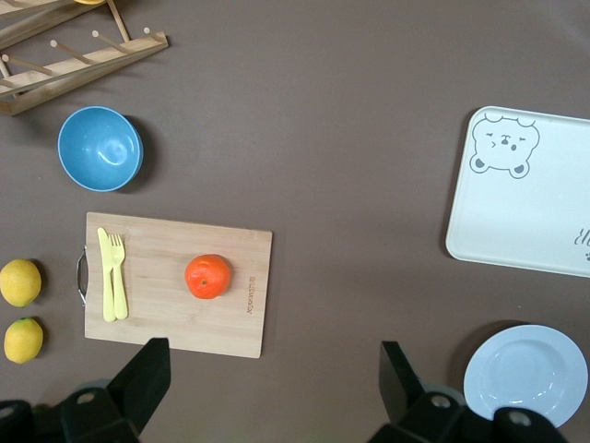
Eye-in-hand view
Question: Is the orange seen at <207, 272> positioned to the left or right of the gripper in this frame? Reply in plain English.
Answer: I'm going with left.

Question: From the fingertips, how far forward (along the gripper axis) is the orange seen at <207, 272> (inches)? Reply in plain English.
Answer: I'd say 16.4 inches.

